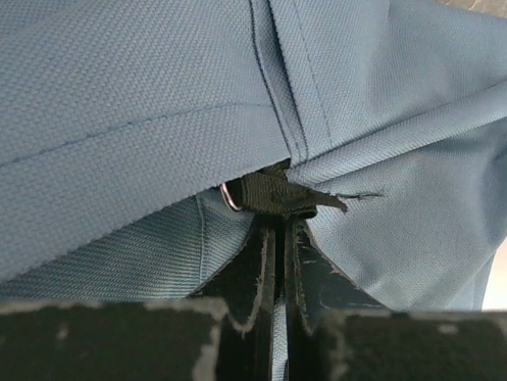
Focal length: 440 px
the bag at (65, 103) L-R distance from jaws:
0.039 m to the left
